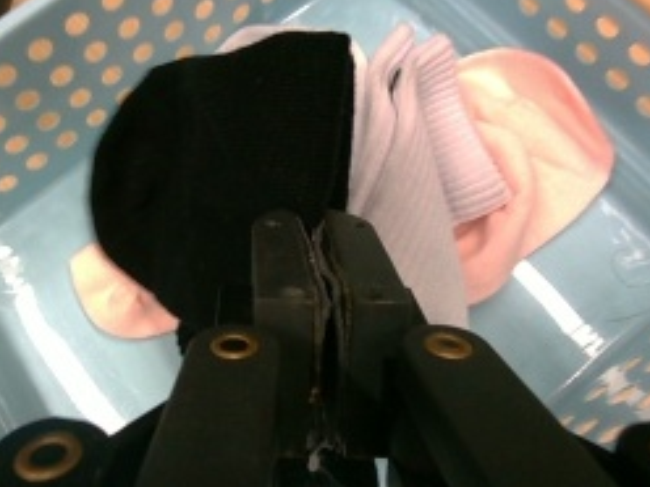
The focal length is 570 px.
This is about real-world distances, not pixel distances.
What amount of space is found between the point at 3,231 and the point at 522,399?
231mm

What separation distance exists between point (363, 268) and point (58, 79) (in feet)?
0.517

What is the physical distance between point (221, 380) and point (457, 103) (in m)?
0.174

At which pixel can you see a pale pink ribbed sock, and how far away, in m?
[418, 153], 0.180 m

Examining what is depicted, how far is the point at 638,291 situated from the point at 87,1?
0.221 metres

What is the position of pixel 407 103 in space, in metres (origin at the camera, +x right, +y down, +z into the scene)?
(0.026, -0.045, 0.184)

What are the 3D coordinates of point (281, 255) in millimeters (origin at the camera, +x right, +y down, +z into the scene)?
(-7, 2, 91)

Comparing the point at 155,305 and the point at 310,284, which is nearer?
the point at 310,284

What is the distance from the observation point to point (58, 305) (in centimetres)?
22.4

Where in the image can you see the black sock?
[229,168]

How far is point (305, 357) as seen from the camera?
8.0 cm

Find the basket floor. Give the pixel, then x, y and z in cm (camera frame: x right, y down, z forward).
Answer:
[32, 247], at (-12.4, 0.2, 22.9)

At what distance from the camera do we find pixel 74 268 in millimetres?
219

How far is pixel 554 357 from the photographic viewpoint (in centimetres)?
22.0

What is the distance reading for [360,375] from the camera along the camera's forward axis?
80 millimetres

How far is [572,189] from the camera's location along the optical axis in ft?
0.743

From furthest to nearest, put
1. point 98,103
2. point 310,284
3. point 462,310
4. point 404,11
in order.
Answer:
point 404,11
point 98,103
point 462,310
point 310,284

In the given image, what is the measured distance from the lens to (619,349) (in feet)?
0.714

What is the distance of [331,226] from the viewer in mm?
111

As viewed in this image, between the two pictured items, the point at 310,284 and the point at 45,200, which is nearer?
the point at 310,284
